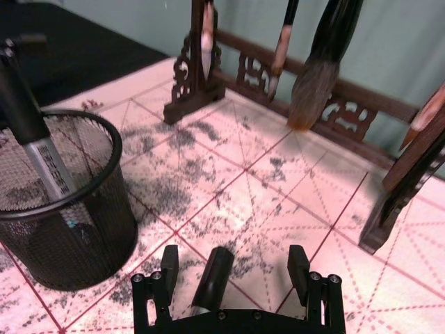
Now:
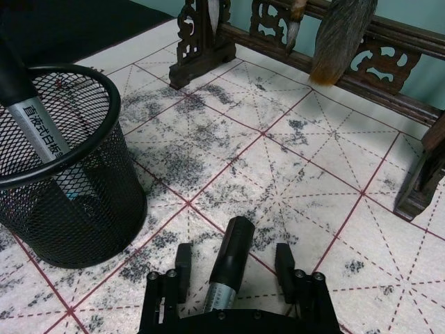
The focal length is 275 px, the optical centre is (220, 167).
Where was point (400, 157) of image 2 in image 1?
[366, 195]
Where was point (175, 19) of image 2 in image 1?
[171, 60]
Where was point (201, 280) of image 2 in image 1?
[185, 304]
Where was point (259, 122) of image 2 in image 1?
[242, 159]
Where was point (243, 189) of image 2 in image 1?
[225, 221]
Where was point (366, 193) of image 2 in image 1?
[335, 227]
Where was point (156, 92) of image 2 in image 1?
[151, 127]
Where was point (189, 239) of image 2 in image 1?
hidden
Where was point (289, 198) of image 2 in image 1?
[267, 230]
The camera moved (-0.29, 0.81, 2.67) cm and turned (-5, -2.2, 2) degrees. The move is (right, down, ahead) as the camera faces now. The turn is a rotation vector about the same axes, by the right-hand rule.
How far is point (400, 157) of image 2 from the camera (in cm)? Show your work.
Same point in image 1: (366, 195)
Lens distortion: small
Without the rotation = (366, 195) rotated by (5, 2.2, -2) degrees = (380, 166)
Parallax in x = 380 − 400 = -20 px
Pixels from centre = 380 − 220 = 160 px
Depth = (focal length × move right − pixels from centre × move ahead) ÷ parallax = (275 × (-0.29) − 160 × 2.67) ÷ (-20) = (-79.75 − 427.2) ÷ (-20) = -506.95 ÷ (-20) = 25.3 cm
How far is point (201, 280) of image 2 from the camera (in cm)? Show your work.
Same point in image 1: (185, 304)
Lens distortion: small
Without the rotation = (185, 304) rotated by (5, 2.2, -2) degrees = (201, 276)
Parallax in y = 276 − 280 = -4 px, too small to triangulate
Depth ≈ 17.5 cm
